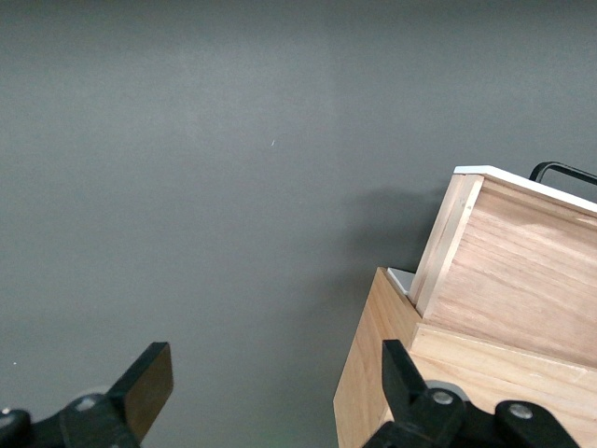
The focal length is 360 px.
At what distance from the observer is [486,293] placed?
46.2 centimetres

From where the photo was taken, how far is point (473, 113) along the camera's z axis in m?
0.532

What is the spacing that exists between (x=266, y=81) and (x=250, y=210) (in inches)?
7.56

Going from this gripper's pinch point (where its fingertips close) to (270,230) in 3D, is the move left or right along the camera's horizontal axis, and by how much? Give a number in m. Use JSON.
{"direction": "left", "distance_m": 0.039}

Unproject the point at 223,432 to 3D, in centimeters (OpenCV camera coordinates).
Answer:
(-14.2, 37.2, 65.2)

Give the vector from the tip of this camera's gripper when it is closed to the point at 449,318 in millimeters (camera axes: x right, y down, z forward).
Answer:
(201, 55, 299)

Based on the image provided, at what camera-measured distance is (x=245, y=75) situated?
20.59 inches

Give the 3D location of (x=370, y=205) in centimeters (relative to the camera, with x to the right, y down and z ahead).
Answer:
(10.8, -3.5, 56.2)

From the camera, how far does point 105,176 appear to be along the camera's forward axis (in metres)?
0.555

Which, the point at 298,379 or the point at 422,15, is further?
the point at 298,379

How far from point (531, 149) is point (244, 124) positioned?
1.423ft

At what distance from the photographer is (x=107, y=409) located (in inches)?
4.09

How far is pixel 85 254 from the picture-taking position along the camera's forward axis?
58.1 cm

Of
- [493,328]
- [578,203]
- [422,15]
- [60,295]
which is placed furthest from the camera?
[60,295]

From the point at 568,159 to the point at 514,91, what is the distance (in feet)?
0.447

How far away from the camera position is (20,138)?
1.780ft

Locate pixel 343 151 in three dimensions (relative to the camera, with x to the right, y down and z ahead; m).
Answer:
(0.064, -0.115, 0.545)

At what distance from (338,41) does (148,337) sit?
21.98 inches

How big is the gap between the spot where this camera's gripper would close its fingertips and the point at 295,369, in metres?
0.494

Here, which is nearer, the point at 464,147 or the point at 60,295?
the point at 464,147

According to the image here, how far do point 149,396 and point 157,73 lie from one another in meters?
0.511

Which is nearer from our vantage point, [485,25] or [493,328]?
[493,328]

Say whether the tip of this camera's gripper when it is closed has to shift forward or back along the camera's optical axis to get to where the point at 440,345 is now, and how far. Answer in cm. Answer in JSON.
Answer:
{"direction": "forward", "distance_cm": 21.4}

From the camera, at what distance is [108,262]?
1.916 feet

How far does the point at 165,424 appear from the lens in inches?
25.53

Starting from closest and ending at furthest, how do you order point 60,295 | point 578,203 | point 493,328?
point 578,203
point 493,328
point 60,295

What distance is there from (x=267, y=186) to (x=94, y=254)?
30.3 cm
